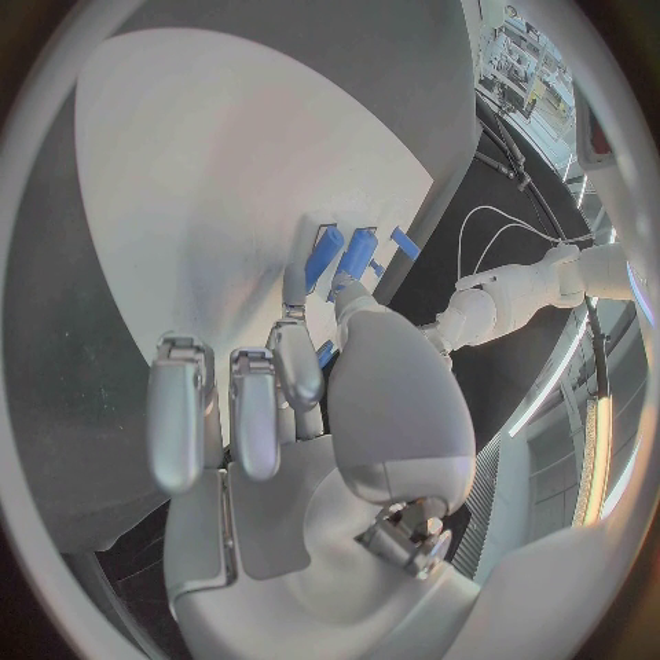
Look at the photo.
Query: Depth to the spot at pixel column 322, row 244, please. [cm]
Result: around 11.5 cm
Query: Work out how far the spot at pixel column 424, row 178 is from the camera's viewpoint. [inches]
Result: around 8.2 in
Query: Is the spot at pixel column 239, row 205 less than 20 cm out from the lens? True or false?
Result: true
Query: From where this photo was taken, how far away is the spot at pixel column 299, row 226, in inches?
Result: around 4.4 in
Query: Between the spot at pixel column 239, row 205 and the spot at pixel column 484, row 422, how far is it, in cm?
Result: around 136.1 cm
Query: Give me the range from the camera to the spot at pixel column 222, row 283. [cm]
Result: around 9.5 cm
